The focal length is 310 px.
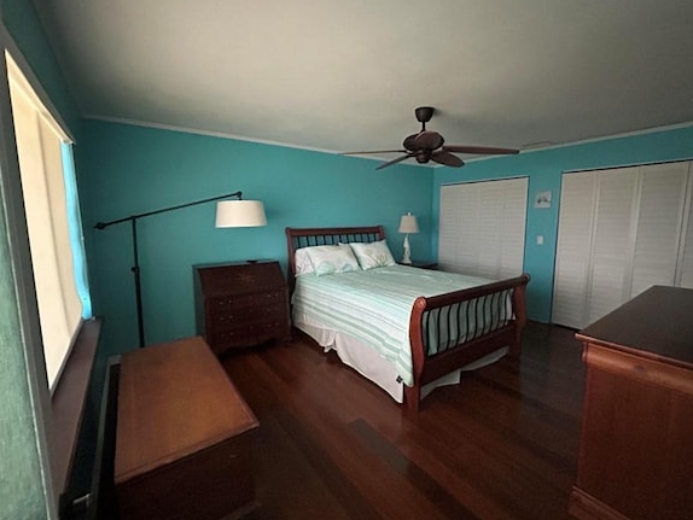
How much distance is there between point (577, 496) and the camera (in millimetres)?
1395

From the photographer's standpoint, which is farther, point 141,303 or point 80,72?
point 141,303

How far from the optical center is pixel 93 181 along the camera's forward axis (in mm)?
2706

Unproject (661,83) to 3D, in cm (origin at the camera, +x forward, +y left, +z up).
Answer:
(194, -210, 118)

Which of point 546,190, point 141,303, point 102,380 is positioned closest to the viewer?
point 102,380

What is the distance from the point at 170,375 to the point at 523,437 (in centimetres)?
208

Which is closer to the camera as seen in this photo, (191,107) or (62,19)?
(62,19)

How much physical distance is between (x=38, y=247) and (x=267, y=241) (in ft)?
7.86

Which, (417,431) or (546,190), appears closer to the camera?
(417,431)

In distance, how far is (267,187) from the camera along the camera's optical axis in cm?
357

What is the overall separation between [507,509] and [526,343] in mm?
2229

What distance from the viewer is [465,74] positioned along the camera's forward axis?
1870mm

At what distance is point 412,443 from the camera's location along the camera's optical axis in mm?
1867

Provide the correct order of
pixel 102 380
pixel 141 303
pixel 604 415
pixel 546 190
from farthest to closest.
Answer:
pixel 546 190 → pixel 141 303 → pixel 102 380 → pixel 604 415

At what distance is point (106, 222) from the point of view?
2.77 m

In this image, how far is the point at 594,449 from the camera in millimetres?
1330

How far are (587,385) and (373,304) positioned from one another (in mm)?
1456

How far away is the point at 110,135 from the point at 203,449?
287 centimetres

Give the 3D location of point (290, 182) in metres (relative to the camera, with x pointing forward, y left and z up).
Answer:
(3.73, 0.67, 0.95)

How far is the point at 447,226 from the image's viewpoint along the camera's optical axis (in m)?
5.02

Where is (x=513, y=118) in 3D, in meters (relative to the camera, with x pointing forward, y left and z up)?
(2.67, -1.51, 1.27)

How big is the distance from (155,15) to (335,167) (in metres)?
2.80

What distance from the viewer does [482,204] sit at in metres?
4.49
